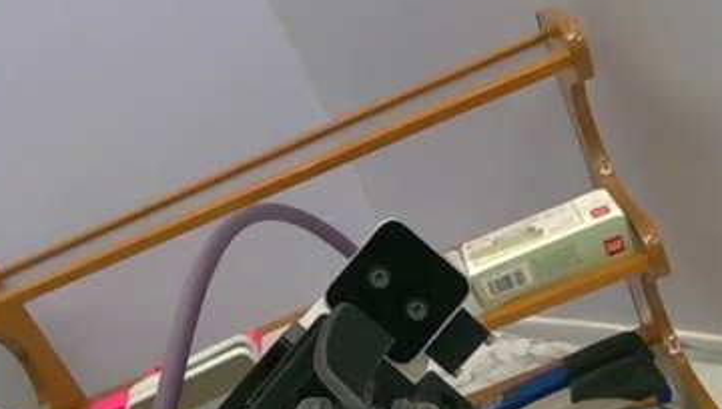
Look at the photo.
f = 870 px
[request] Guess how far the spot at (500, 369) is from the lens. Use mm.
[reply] 811 mm.
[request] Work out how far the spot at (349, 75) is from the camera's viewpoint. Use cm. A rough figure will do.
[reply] 89 cm.
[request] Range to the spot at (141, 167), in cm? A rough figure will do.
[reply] 85 cm.
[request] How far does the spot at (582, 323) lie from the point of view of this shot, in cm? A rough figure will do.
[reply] 82 cm.
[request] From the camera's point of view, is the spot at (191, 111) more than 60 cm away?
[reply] Yes.
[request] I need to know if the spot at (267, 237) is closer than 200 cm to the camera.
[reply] Yes.
